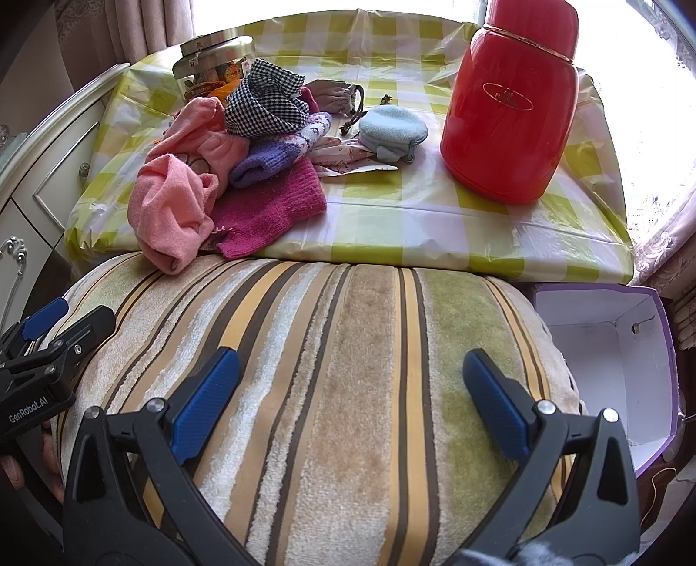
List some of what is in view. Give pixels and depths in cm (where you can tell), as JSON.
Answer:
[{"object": "magenta knit", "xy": [270, 209], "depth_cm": 21.5}, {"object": "open box", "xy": [609, 370]}, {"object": "cushion", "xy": [331, 392], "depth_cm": 9.6}, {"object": "pale blue pouch", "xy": [392, 129], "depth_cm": 25.2}, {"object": "flask", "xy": [513, 100], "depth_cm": 15.5}, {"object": "pink towel", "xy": [174, 213], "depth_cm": 14.7}]

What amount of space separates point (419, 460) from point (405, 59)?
2.219ft

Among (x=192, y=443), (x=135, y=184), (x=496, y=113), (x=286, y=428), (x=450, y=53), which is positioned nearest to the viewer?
(x=192, y=443)

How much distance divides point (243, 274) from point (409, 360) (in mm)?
116

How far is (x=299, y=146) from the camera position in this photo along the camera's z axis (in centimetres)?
22.3

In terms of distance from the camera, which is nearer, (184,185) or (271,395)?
(271,395)

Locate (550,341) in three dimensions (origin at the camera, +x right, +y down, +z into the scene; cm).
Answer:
(12.2, 4.4, 12.8)

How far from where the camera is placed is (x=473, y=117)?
7.64 inches

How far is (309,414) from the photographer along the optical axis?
88 millimetres

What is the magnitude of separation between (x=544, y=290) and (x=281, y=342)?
0.247m

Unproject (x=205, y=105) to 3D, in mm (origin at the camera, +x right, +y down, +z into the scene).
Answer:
(-139, -156, 189)

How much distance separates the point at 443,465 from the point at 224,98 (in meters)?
0.390

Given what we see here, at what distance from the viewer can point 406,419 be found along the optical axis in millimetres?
87

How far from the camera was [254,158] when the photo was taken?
0.668 feet

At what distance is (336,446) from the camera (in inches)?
3.06

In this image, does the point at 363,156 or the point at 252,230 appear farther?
the point at 363,156

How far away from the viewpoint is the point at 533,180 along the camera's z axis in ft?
0.678

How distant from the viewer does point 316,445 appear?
0.254 feet
